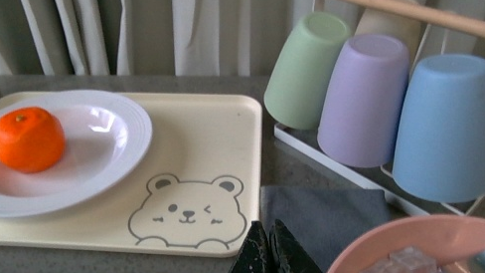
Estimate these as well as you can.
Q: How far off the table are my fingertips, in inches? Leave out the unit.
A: 8.3
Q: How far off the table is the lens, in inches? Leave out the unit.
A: 11.3
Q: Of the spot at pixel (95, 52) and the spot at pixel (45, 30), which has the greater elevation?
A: spot at pixel (45, 30)
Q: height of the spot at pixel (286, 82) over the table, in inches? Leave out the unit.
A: 4.0
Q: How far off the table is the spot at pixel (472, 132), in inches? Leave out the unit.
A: 4.7
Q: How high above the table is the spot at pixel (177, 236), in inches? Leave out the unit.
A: 0.0
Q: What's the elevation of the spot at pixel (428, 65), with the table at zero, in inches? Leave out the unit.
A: 6.1
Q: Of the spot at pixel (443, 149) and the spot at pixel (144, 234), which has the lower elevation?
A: spot at pixel (144, 234)
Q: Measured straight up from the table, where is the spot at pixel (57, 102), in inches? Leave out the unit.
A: 1.3
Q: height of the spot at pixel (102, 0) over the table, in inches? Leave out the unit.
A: 4.6
